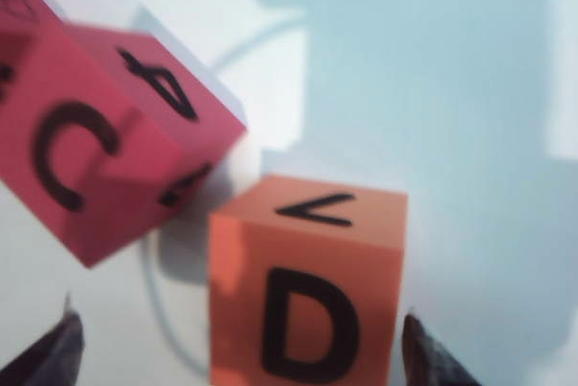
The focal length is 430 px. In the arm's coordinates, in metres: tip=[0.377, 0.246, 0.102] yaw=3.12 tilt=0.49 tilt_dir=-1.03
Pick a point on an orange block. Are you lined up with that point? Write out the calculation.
Orange block: at (307, 253)
Where the gripper would land: (264, 292)
Gap right in the picture ≈ 0.012 m
Gap up in the picture ≈ 0.012 m
Picture right, in the arm's axes = (cos(yaw), sin(yaw)) = (cos(3.12), sin(3.12)) = (-1.000, 0.022)
Picture up, in the arm's axes = (-sin(yaw), cos(yaw)) = (-0.022, -1.000)
Move = gap right × picture right + gap up × picture up = 0.012 × (-1.000, 0.022) + 0.012 × (-0.022, -1.000) = (-0.012, -0.012) m
Target = tip + move = (0.377, 0.246) + (-0.012, -0.012) = (0.365, 0.234) m
Distance to move = √((-0.012)² + (-0.012)²) = 0.017 m
Lined up (within 0.02 m)? 0.017 < 0.02, so yes
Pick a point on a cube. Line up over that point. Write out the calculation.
Cube: at (109, 133)
Where the gripper would land: (264, 292)
Gap right in the picture ≈ -0.044 m
Gap up in the picture ≈ 0.039 m
Picture right, in the arm's axes = (cos(yaw), sin(yaw)) = (cos(3.12), sin(3.12)) = (-1.000, 0.022)
Picture up, in the arm's axes = (-sin(yaw), cos(yaw)) = (-0.022, -1.000)
Move = gap right × picture right + gap up × picture up = -0.044 × (-1.000, 0.022) + 0.039 × (-0.022, -1.000) = (0.043, -0.040) m
Target = tip + move = (0.377, 0.246) + (0.043, -0.040) = (0.420, 0.206) m
Distance to move = √(0.043² + (-0.040)²) = 0.059 m
Lined up before the move (within 0.02 m)? 0.059 ≥ 0.02, so no
